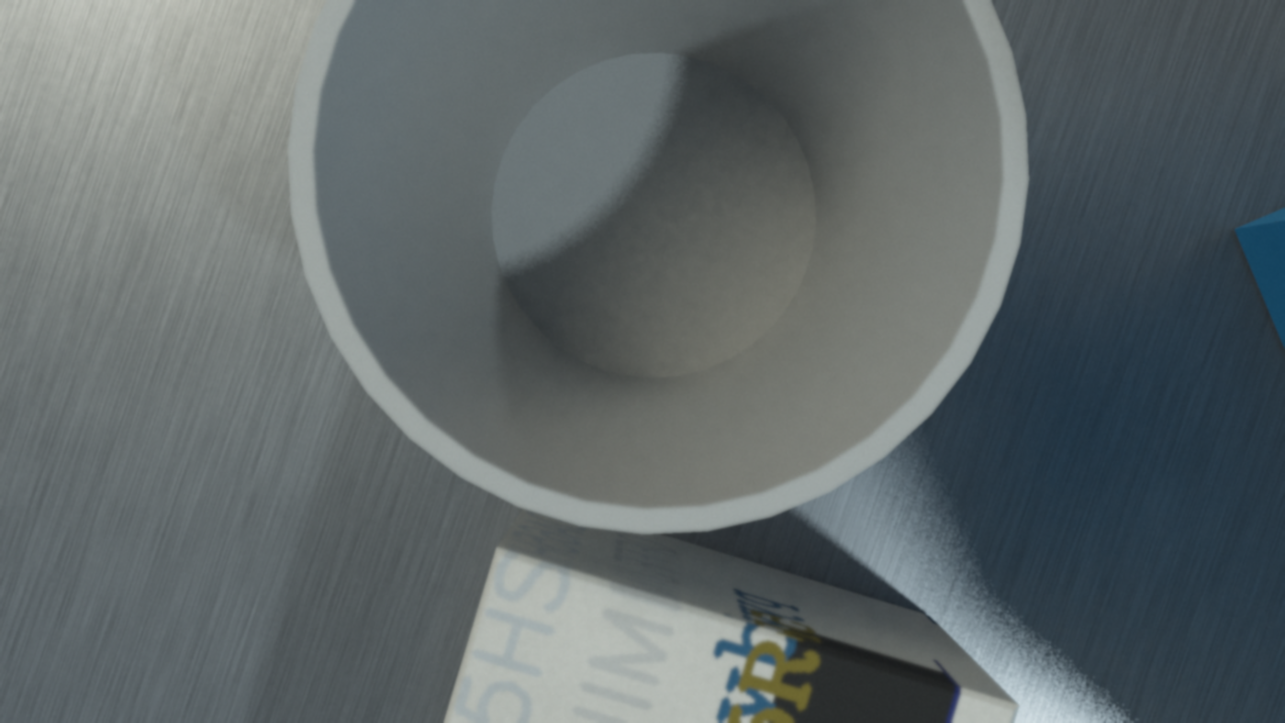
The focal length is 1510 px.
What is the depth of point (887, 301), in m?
0.212
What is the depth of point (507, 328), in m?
0.244
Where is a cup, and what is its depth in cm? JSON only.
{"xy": [658, 236], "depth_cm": 26.1}
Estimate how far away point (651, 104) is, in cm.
26.0
